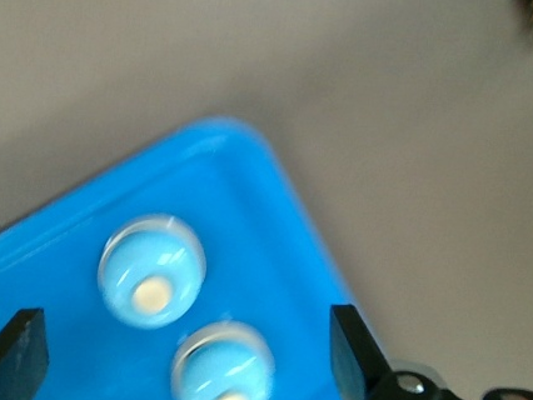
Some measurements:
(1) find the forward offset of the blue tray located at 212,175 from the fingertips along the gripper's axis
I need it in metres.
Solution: 0.144 metres along the approach axis.
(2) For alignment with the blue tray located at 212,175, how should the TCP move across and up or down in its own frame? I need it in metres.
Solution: It's 0.008 metres to the right and 0.021 metres up.
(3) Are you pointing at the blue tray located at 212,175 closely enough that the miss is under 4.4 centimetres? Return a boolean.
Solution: True
